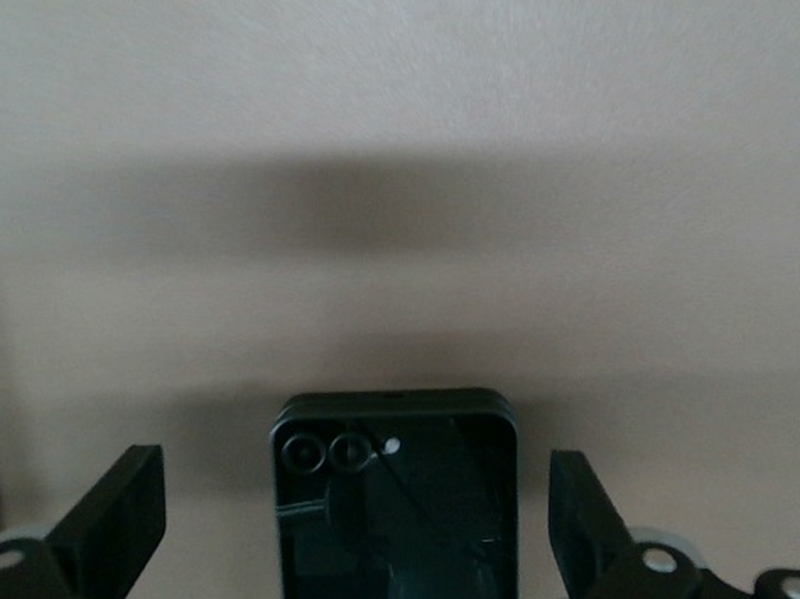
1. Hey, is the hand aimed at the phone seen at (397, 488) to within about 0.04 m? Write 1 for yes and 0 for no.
1
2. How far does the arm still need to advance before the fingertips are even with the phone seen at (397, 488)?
2.0 cm
